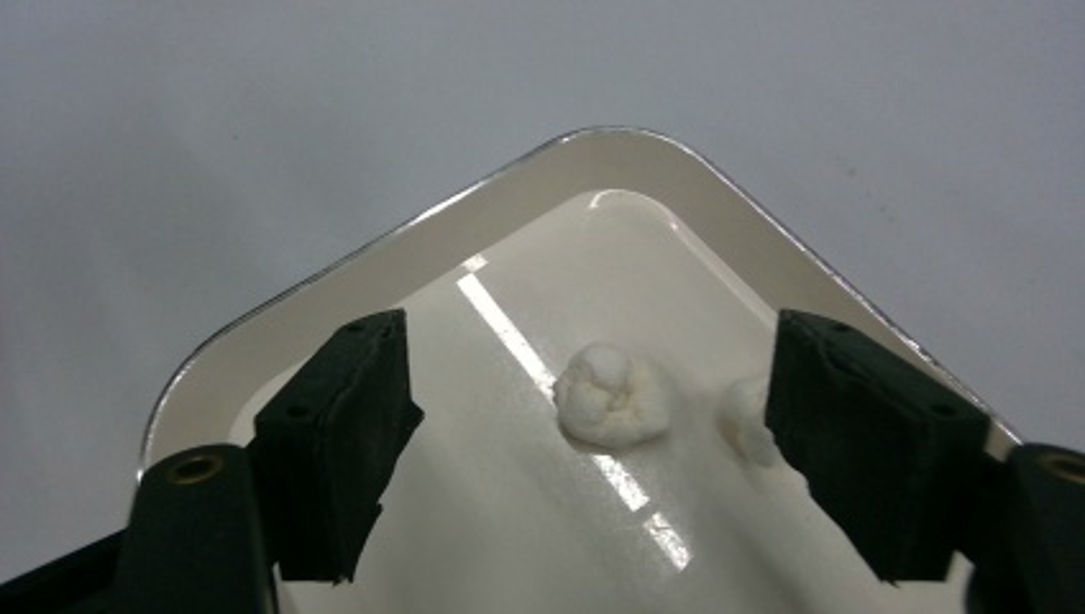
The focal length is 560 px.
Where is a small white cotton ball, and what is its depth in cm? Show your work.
Pixel: (612, 390)
Edges: (560, 374), (665, 426)
Size in pixels = sqrt((665 - 560)^2 + (426 - 374)^2) = 117 px
True size ≈ 2.6 cm
Distance = focal length * true size / size in pixels = 560 * 2.6 / 117 = 12.4 cm
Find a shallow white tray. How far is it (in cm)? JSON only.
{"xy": [607, 244], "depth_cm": 15.5}
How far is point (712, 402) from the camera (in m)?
0.132
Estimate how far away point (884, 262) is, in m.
0.149
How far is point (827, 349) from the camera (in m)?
0.078
